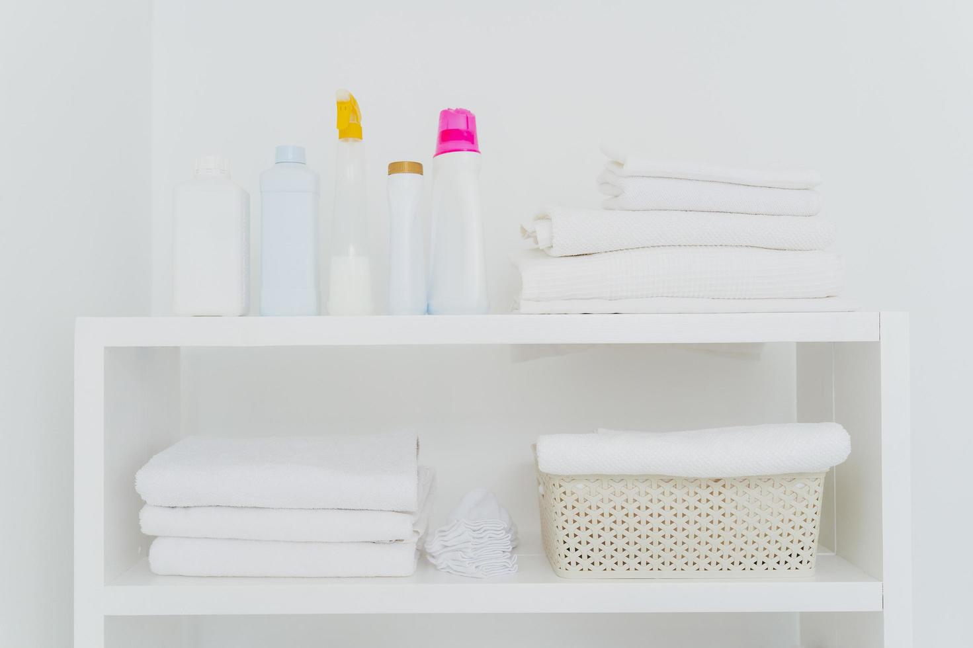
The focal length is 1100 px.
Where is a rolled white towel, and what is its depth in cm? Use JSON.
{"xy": [698, 451], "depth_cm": 126.6}
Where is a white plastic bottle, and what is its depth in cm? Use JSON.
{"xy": [349, 218], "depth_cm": 134.9}
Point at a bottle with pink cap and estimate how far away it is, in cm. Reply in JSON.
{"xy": [458, 219], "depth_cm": 135.0}
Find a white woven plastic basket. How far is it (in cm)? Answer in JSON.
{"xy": [679, 526], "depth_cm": 130.4}
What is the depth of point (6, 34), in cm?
128.3
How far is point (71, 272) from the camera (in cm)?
141.2
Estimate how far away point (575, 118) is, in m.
1.65
